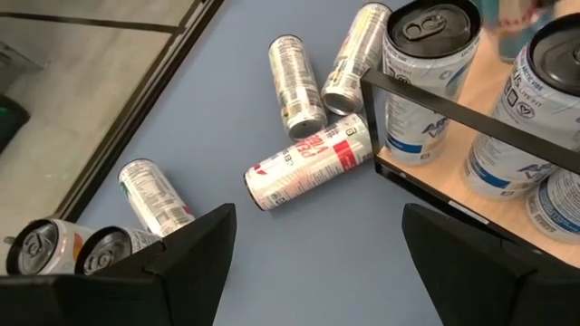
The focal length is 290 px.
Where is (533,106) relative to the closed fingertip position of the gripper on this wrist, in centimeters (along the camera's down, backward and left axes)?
(-5.1, -5.1, -12.3)

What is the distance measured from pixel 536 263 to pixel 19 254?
14.39 inches

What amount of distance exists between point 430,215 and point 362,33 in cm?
35.6

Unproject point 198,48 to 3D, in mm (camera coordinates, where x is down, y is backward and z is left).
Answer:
(-221, -556, 179)

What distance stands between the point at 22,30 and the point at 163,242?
3927 millimetres

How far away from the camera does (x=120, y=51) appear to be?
7.348 feet

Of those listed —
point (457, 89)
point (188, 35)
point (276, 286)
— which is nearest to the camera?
point (457, 89)

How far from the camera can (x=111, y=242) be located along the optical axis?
24.0 centimetres

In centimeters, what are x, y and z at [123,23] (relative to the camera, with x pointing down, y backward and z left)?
(-116.0, -239.5, 139.4)

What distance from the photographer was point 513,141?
0.519 feet

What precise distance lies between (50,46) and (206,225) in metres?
3.404

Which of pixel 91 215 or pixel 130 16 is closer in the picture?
pixel 91 215

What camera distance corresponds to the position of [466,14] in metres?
0.171

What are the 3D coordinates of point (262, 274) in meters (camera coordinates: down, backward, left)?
(0.131, -0.349, 0.036)

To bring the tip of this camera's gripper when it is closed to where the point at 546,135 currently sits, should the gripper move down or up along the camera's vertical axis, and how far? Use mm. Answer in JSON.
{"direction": "up", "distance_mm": 36}

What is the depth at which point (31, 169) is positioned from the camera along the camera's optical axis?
1.963 metres

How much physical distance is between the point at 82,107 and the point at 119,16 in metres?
0.915

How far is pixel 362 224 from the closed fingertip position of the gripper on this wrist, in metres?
0.245

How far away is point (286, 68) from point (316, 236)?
0.224 m

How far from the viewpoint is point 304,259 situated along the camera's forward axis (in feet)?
1.122

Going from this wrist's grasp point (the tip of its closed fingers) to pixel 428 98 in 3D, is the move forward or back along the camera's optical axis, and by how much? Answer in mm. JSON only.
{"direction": "forward", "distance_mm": 75}

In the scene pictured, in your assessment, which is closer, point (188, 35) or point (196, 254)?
point (196, 254)

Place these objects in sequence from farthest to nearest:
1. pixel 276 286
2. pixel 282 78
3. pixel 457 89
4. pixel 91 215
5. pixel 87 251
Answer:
pixel 91 215 > pixel 282 78 > pixel 276 286 > pixel 87 251 > pixel 457 89

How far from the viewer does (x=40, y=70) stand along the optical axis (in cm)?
244.0

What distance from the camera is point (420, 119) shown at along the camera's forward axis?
22.5cm

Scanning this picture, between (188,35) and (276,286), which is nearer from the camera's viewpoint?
(276,286)

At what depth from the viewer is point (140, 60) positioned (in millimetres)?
2122
